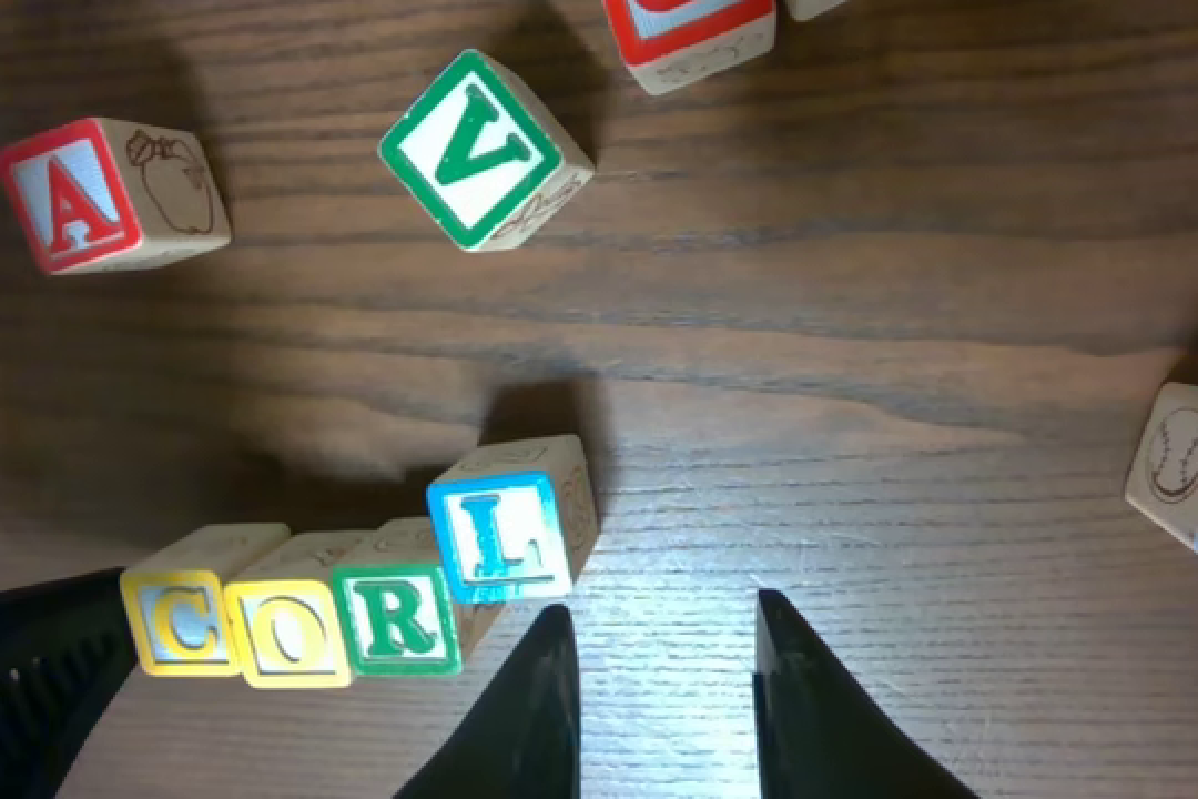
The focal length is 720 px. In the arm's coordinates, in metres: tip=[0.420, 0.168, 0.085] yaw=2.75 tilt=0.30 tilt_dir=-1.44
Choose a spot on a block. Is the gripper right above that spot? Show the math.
Block: at (76, 198)
Where the gripper would land: (702, 473)
Offset right in the image ≈ -0.140 m
Offset up in the image ≈ 0.068 m
Image right, in the arm's axes = (cos(yaw), sin(yaw)) = (cos(2.75), sin(2.75)) = (-0.924, 0.382)
Image up, in the arm's axes = (-sin(yaw), cos(yaw)) = (-0.382, -0.924)
Move = offset right × image right + offset up × image up = -0.140 × (-0.924, 0.382) + 0.068 × (-0.382, -0.924) = (0.103, -0.116) m
New position = tip + move = (0.420, 0.168) + (0.103, -0.116) = (0.523, 0.052) m
Distance to move = √(0.103² + (-0.116)²) = 0.155 m
Lined up (within 0.02 m)? 0.155 ≥ 0.02, so no
